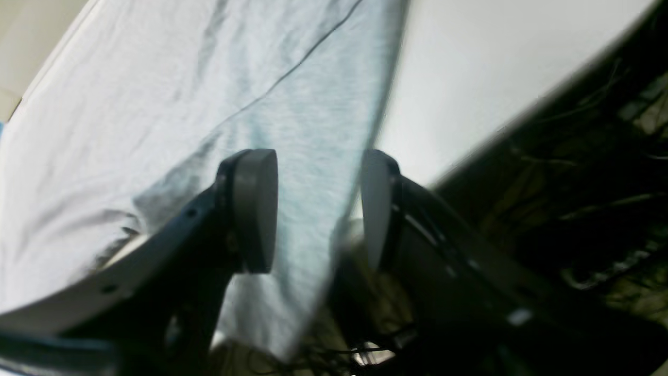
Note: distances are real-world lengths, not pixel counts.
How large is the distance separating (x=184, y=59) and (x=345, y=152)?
21.2 centimetres

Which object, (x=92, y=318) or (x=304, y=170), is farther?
(x=304, y=170)

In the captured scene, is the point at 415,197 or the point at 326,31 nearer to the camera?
the point at 415,197

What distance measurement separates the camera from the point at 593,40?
13.5 cm

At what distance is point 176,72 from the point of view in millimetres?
280

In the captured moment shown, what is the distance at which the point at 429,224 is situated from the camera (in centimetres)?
7.2

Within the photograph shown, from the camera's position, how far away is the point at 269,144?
19.8cm

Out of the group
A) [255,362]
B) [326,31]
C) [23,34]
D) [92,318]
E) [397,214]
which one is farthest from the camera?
[23,34]

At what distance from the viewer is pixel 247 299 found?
0.166 meters

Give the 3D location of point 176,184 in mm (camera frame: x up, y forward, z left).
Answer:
(3, 217, 117)

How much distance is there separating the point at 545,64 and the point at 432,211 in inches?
4.75

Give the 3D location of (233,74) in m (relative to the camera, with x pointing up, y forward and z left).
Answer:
(0.094, 0.240, 0.083)

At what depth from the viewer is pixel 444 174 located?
0.470 feet

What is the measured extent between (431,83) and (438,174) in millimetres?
55

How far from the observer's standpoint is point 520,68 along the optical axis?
14.5 cm

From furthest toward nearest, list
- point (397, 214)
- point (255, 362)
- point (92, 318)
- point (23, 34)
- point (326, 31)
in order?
point (23, 34)
point (326, 31)
point (255, 362)
point (397, 214)
point (92, 318)

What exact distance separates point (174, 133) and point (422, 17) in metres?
0.214

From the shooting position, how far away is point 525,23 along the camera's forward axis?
152mm

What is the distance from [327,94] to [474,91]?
0.088 m

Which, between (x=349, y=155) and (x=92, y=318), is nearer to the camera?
(x=92, y=318)

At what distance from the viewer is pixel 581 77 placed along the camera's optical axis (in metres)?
0.133

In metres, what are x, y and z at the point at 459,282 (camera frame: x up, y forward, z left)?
(-0.020, 0.060, -0.026)

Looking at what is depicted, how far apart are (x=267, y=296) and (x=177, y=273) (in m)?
0.108
